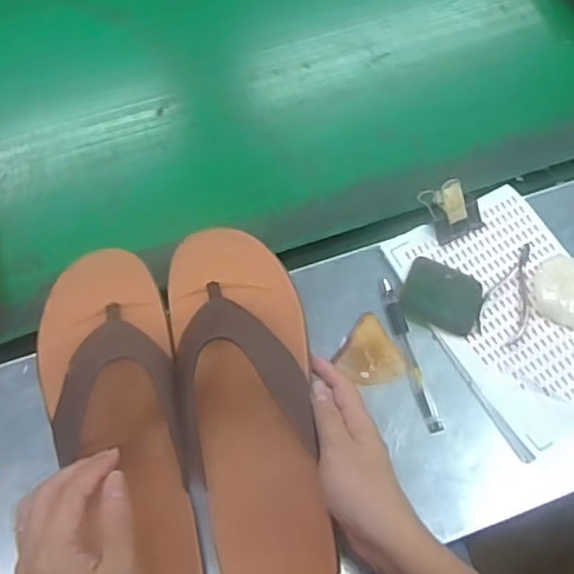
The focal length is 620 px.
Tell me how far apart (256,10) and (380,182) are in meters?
0.267

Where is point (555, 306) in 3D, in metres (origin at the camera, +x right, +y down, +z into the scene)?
(0.231, 0.012, 0.589)

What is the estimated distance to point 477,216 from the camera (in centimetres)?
61.4

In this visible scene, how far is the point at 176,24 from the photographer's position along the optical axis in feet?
2.301

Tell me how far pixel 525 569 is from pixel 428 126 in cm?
105.1

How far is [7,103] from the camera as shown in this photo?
0.640 metres

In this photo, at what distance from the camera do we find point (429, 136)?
68.0cm

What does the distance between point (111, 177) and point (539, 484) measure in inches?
18.41

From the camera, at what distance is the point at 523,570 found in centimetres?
138.2

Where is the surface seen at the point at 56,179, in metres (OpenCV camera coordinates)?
(-0.237, -0.111, 0.603)

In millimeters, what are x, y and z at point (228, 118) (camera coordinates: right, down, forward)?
(-65, -184, 654)

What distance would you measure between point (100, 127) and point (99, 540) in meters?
0.416

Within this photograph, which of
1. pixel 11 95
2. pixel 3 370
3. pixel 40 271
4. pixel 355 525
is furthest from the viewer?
pixel 11 95

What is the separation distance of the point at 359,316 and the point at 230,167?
202mm

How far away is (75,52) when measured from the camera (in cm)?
67.4

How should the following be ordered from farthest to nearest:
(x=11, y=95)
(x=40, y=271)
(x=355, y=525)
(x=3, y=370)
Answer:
(x=11, y=95) → (x=40, y=271) → (x=3, y=370) → (x=355, y=525)

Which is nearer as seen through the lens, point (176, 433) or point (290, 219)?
point (176, 433)

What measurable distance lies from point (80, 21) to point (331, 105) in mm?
317

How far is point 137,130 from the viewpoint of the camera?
2.073 feet

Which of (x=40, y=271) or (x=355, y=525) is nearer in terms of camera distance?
(x=355, y=525)

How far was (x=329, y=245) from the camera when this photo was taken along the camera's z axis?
0.618 m

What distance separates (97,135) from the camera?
0.625 m

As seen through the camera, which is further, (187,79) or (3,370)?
(187,79)
